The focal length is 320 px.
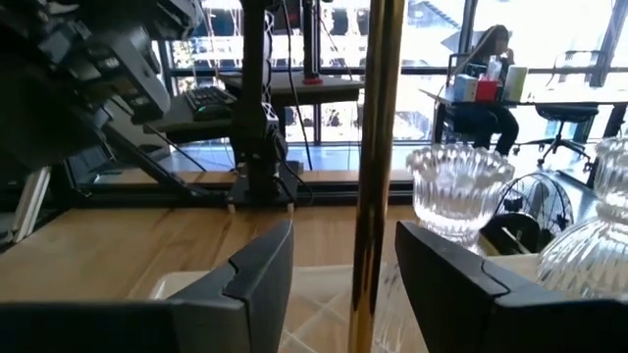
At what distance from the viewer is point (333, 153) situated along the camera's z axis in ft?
10.956

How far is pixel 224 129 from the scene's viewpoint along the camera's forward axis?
0.982 metres

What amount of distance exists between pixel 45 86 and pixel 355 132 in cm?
331.0

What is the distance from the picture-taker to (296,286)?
186 mm

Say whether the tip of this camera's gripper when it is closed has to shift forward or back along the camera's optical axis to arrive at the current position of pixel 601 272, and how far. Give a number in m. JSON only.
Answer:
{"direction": "forward", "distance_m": 0.037}

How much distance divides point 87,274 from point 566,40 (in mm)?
4198

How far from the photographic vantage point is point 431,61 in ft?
10.968

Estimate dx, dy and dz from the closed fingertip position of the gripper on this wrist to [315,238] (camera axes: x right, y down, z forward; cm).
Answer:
(-1.8, 7.9, 38.8)

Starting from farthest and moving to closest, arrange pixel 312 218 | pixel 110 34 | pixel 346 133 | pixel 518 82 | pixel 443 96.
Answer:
1. pixel 346 133
2. pixel 443 96
3. pixel 518 82
4. pixel 312 218
5. pixel 110 34

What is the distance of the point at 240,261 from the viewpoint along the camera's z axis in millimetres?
73

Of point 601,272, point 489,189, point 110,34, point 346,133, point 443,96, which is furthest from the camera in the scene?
point 346,133

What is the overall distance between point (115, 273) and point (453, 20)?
11.958 ft

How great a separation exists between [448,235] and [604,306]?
0.089m

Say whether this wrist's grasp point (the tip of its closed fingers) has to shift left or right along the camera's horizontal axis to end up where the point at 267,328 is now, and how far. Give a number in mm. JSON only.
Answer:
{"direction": "left", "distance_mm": 22}

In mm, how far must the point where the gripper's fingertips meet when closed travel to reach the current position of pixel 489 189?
51

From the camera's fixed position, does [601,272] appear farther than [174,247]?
No

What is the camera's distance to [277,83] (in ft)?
3.614

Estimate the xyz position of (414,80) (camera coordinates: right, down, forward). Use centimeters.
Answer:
(100.8, -102.0, 339.6)

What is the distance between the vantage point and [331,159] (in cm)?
317.5

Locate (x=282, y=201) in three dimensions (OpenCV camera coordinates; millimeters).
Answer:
(-69, 45, 579)

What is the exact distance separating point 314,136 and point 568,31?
2.752 meters

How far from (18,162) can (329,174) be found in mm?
579

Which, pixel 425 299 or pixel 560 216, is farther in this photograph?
pixel 560 216

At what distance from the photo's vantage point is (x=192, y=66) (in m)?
3.151

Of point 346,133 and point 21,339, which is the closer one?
point 21,339

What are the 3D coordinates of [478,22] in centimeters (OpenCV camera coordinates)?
(159.2, -155.4, 318.4)

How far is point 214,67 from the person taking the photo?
3.149m
